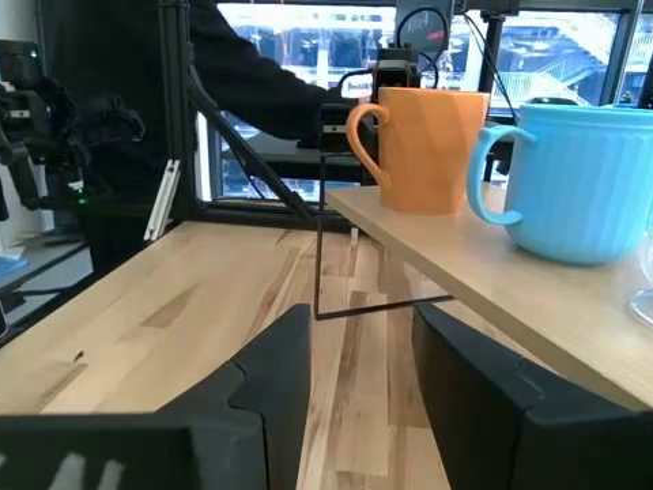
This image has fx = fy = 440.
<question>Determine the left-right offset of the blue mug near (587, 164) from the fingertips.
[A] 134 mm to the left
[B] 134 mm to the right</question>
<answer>B</answer>
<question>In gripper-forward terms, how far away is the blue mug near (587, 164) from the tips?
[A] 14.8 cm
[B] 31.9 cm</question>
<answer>A</answer>
